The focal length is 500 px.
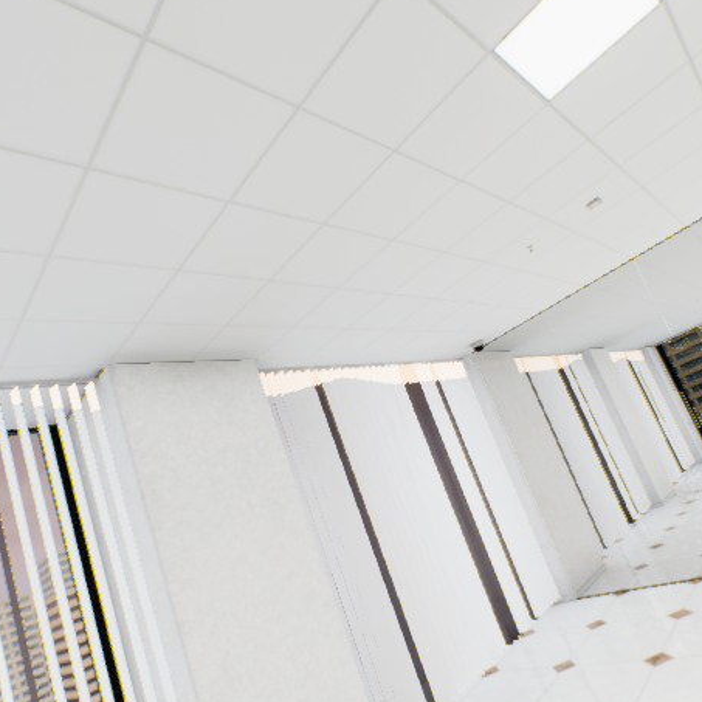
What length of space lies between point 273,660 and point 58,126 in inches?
108

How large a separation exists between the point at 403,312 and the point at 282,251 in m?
1.52

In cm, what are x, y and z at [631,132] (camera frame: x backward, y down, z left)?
(-258, -114, -149)

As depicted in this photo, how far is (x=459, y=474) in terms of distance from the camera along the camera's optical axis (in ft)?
19.7

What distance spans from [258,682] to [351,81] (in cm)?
295

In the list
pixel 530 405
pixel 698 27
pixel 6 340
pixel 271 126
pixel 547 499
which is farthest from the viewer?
pixel 530 405

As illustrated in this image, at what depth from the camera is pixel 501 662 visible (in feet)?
13.5

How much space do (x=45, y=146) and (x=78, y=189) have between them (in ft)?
0.65

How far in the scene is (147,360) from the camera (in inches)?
126

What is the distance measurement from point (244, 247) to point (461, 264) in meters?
1.59

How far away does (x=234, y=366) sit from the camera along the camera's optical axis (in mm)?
3635

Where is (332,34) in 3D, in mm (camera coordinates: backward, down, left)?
(-1593, -932, 43)

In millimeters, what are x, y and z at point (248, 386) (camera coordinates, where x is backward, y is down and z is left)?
(-3623, 270, 707)

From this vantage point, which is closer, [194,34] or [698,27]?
[194,34]

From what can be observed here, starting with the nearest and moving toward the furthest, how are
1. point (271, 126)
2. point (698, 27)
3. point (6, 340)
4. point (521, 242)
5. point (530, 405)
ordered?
point (271, 126), point (698, 27), point (6, 340), point (521, 242), point (530, 405)

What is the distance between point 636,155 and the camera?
9.26 ft

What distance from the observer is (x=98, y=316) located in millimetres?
2588

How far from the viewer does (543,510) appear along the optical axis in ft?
17.4

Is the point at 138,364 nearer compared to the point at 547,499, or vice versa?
the point at 138,364

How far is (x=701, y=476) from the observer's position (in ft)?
29.1

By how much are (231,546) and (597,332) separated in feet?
21.8

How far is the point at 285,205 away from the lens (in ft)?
7.39
